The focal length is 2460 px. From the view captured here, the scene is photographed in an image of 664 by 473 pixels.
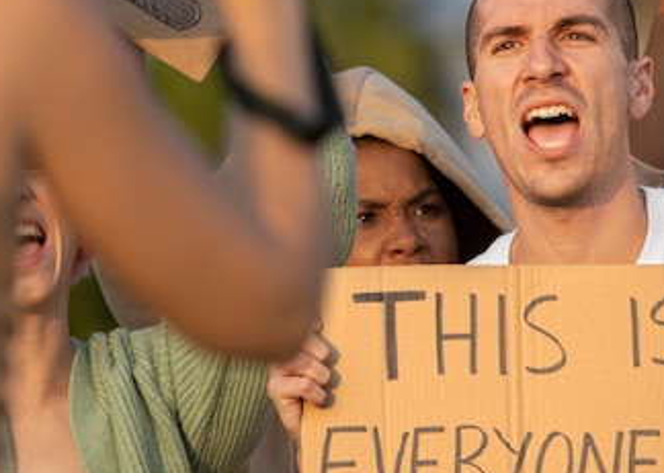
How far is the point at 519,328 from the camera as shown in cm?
372

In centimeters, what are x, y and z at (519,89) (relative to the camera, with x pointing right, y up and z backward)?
(32, 25, -417)

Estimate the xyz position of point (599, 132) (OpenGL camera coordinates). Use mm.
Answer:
(446, 174, -4109)

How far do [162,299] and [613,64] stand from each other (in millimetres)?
2401

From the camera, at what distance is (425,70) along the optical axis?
37.8m

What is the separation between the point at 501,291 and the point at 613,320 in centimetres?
18

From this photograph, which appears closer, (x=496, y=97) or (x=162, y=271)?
(x=162, y=271)

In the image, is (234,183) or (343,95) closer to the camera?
(234,183)

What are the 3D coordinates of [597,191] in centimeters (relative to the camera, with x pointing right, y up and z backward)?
(44, 7, -407)

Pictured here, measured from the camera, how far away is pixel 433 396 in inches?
147

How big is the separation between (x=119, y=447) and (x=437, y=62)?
35.9m

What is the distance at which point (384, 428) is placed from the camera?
12.3ft

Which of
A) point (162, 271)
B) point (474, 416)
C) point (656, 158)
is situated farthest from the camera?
point (656, 158)

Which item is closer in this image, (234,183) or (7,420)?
(234,183)

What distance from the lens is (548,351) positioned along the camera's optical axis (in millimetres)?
3703

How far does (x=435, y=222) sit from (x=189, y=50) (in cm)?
99

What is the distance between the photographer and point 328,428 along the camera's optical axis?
375cm

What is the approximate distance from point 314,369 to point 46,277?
0.49 m

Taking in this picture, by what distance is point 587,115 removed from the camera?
4.12m

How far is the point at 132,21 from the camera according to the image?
13.9 feet

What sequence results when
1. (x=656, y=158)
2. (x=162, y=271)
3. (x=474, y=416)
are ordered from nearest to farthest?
(x=162, y=271), (x=474, y=416), (x=656, y=158)

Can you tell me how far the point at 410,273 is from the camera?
3.80 meters

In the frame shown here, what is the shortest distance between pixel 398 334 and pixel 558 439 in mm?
290
